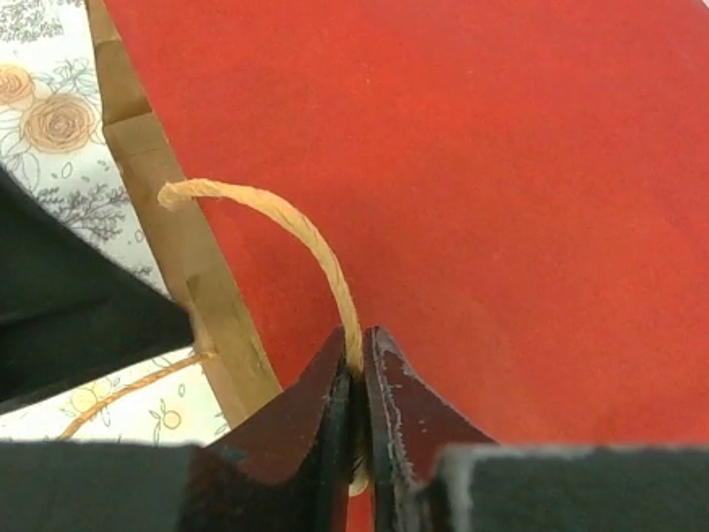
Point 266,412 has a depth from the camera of 9.2 cm.
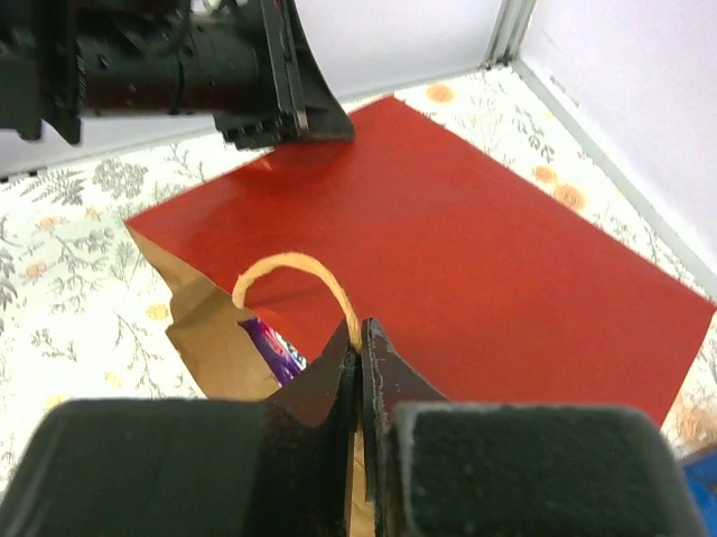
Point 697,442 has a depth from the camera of 36.3 cm.
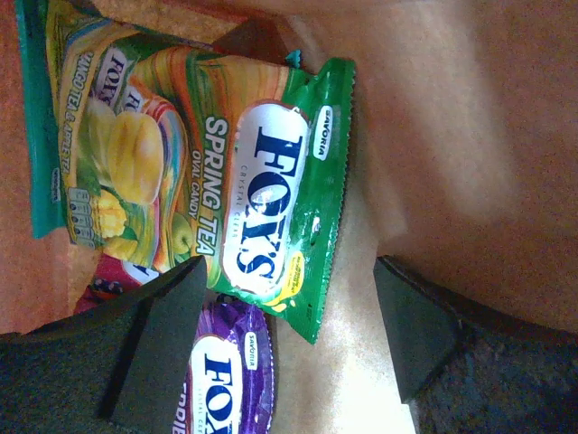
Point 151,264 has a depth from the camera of 21.1 cm.
